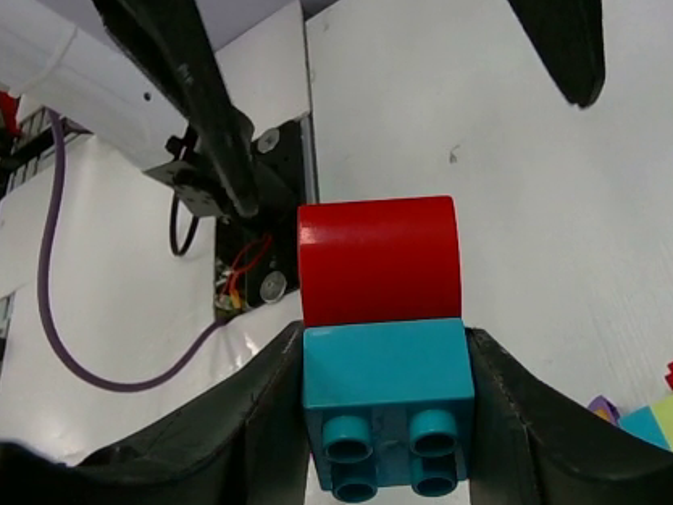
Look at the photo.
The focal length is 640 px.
**Question:** Reading the image from its top edge downward, does the rounded red plastic brick at (378,258) come after the teal lego at (388,384)?
**Answer:** No.

**Question:** If the image is covered over from the bottom upward, is the rounded red plastic brick at (378,258) hidden before the teal lego at (388,384)?
**Answer:** No.

